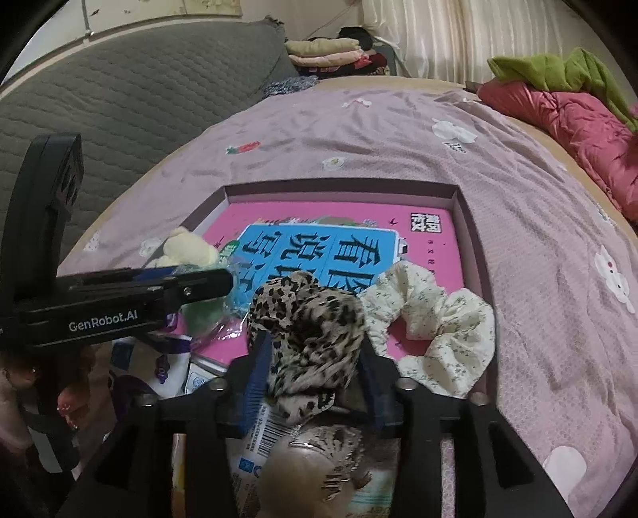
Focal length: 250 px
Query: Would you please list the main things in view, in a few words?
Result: Bed, tray, two scrunchies, packets, folded clothes, blankets, gripper
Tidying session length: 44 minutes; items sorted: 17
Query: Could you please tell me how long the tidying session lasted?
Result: The tidying session lasted 44 minutes.
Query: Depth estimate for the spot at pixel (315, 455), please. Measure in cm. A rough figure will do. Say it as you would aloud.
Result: eight centimetres
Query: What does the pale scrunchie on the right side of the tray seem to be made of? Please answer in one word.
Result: Fabric
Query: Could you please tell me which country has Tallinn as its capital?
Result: Tallinn is the capital of Estonia.
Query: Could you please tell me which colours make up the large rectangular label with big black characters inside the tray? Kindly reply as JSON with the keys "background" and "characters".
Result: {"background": "blue", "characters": "black"}
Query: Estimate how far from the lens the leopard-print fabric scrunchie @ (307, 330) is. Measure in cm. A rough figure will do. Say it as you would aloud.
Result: twelve centimetres
